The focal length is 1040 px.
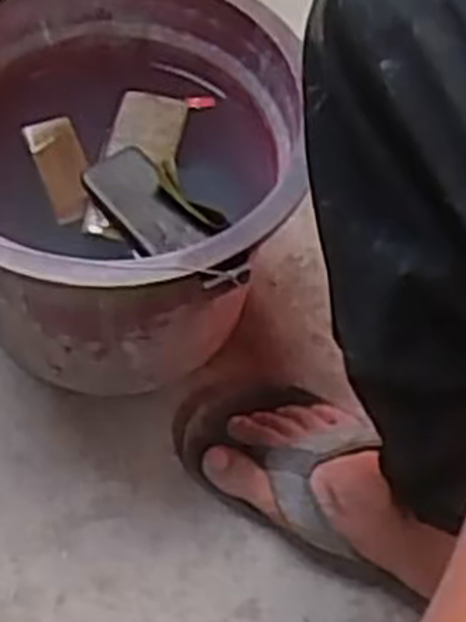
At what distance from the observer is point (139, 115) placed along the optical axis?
0.753m

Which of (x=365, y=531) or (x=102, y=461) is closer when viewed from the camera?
(x=365, y=531)

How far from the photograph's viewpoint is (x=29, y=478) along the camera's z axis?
750 millimetres

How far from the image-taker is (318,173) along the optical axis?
19.19 inches

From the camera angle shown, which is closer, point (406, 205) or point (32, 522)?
point (406, 205)

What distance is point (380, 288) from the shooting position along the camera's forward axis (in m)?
0.471

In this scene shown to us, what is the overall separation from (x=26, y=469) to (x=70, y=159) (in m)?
0.227

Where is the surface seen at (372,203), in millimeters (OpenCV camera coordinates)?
(61, -47, 460)

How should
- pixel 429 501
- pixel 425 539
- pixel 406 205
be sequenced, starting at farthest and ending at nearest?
pixel 425 539 > pixel 429 501 > pixel 406 205

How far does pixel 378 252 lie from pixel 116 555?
14.05 inches

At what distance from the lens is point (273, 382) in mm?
801

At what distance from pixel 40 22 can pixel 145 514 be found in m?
0.359

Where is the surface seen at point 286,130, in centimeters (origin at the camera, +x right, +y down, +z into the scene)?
(3.7, -12.4, 71.8)

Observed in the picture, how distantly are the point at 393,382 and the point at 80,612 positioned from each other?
1.044 ft

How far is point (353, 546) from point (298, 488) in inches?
2.07

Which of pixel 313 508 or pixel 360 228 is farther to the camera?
pixel 313 508

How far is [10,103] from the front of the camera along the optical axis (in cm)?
73.3

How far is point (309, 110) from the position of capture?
0.482 metres

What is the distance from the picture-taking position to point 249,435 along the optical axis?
750 mm

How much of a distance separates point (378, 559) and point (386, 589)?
4.6cm

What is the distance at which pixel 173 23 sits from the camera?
2.452ft

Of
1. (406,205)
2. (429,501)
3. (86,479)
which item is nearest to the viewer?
(406,205)

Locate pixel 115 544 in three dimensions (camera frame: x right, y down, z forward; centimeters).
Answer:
(-8.3, 16.4, 73.2)
